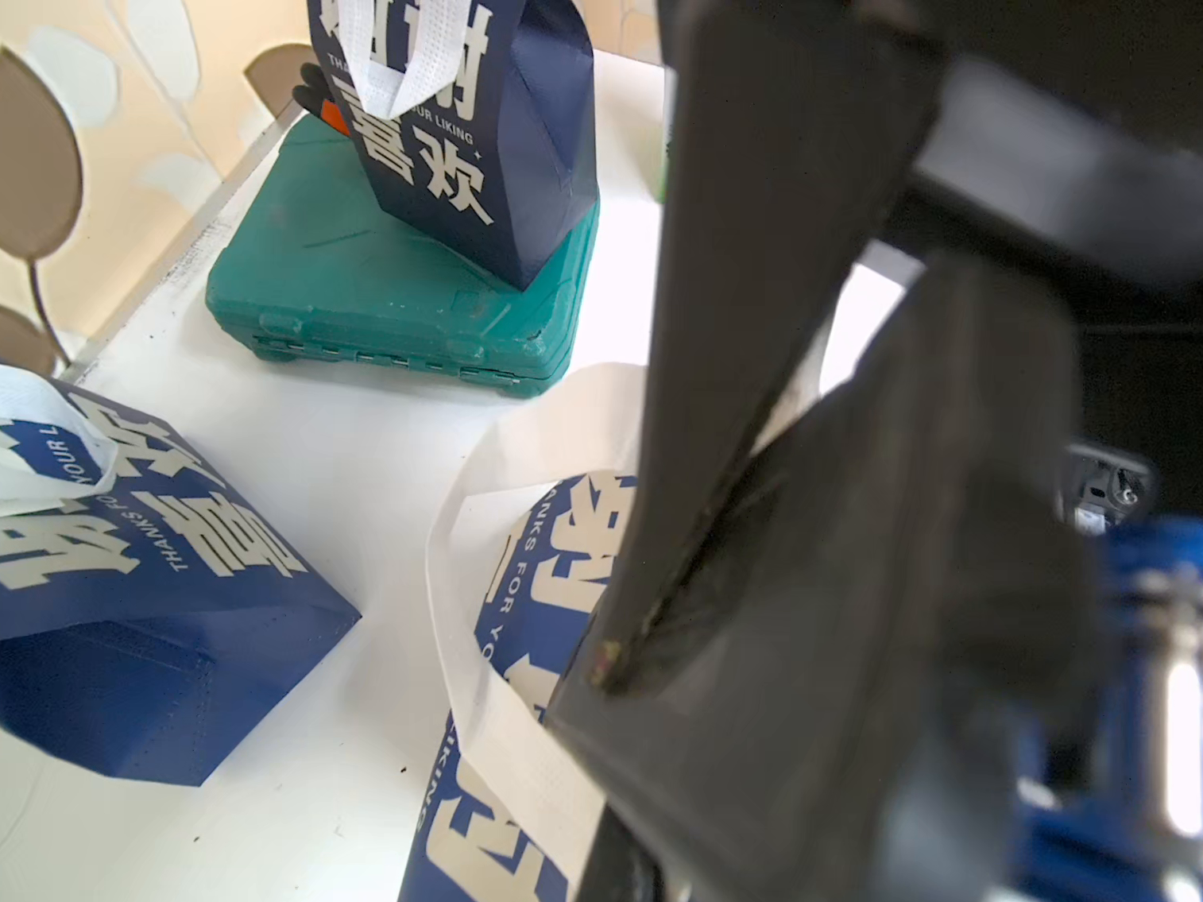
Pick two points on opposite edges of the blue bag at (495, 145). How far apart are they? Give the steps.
Actual size: about 14.4 cm
Edges: (356, 145), (593, 145)
Size in the image = 593 - 356 = 237 px
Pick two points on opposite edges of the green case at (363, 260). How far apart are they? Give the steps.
Actual size: about 24.1 cm
Edges: (241, 223), (575, 326)
Size in the image = sqrt((575 - 241)^2 + (326 - 223)^2) = 350 px
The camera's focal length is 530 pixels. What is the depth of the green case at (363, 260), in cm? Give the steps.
Depth = focal length * actual size / size in the image = 530 * 24.1 / 350 = 36.5 cm
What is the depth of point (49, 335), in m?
0.382
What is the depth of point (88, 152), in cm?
37.9
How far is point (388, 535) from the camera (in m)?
0.353
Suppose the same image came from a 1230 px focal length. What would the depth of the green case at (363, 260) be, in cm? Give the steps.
Depth = focal length * actual size / size in the image = 1230 * 24.1 / 350 = 84.7 cm
